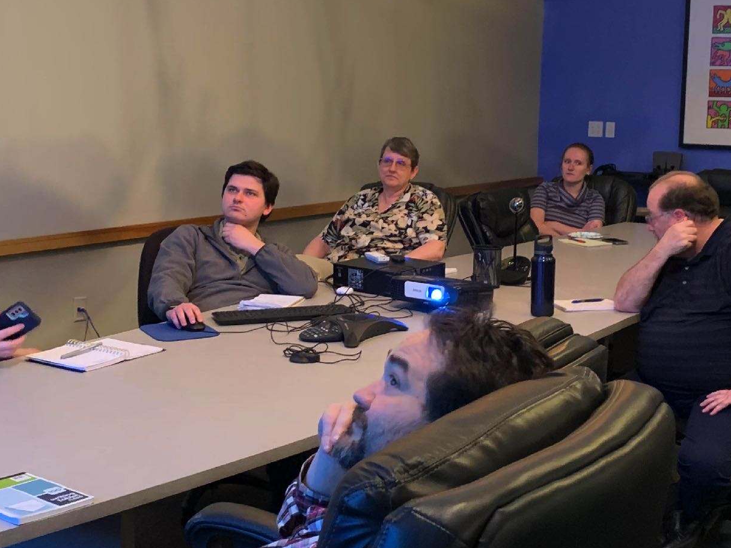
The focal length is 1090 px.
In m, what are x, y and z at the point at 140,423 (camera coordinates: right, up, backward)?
(-0.47, -0.32, -2.33)

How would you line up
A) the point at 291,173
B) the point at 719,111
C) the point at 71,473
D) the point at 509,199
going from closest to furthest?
the point at 71,473, the point at 509,199, the point at 291,173, the point at 719,111

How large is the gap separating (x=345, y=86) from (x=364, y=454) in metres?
4.66

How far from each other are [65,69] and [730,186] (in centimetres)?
384

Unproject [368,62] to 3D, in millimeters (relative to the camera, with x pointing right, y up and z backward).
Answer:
(22, 1190, -6152)

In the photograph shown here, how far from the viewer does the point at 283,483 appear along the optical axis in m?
3.21

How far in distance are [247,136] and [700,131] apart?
137 inches

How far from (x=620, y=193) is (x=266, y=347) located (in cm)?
379

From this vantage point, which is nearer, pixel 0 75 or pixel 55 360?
pixel 55 360

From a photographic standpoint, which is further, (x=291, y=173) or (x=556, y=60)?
(x=556, y=60)

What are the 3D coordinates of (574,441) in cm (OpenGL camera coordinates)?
(21, -17, -108)

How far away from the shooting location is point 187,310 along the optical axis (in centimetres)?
329

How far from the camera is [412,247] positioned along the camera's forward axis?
15.3 feet

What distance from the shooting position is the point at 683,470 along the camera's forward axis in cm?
325

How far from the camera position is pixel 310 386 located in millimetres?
2627

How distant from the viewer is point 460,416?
3.54ft

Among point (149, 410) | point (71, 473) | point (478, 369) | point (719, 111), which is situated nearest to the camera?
point (478, 369)

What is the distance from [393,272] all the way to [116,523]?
163 centimetres

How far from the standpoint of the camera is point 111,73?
4699 mm

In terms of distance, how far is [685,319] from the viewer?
343cm

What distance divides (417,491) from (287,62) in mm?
4831

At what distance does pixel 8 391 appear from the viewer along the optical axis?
8.46 feet

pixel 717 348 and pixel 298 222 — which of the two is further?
pixel 298 222
